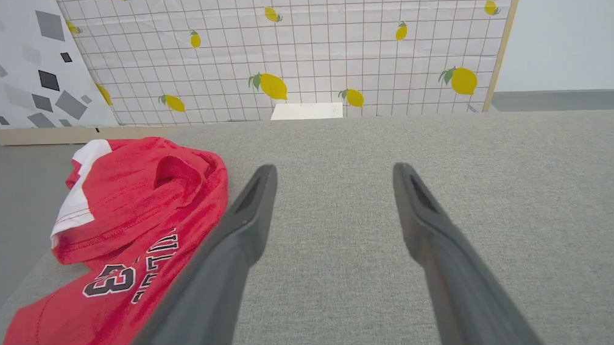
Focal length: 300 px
how far away is the lemon-printed screen seen at (299, 35) from the camera in this shot
Answer in inches. Return JSON.
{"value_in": 32.2}
how far away is the lemon-printed screen seen at (299, 35) from point (223, 32)
Answer in inches. Return JSON.
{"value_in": 8.5}
If I'm looking through this camera, how far away is point (223, 32)? Answer in inches. Return JSON.
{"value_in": 32.7}
Tell me how far into the scene point (582, 108) sits, measured from the camera. Answer in inches. Return JSON.
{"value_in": 41.1}
Say the depth of point (59, 65). Answer in inches. Return JSON.
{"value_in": 36.5}
